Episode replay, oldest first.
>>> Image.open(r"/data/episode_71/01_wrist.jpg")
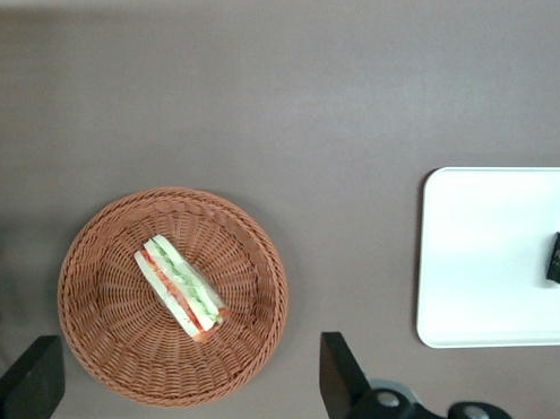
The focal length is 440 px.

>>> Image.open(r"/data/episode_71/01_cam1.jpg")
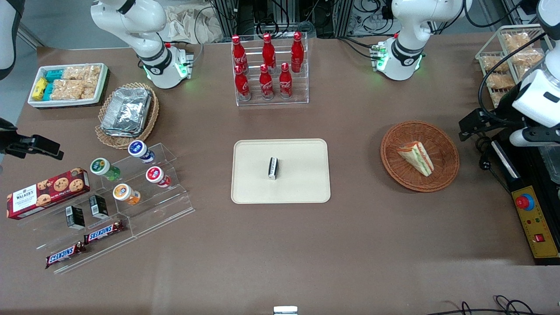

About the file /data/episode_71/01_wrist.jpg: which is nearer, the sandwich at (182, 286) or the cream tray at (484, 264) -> sandwich
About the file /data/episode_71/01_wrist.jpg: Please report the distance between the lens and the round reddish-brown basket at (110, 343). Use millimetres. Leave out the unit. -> 597
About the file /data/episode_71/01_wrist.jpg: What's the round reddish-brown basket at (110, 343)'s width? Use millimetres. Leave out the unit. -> 290
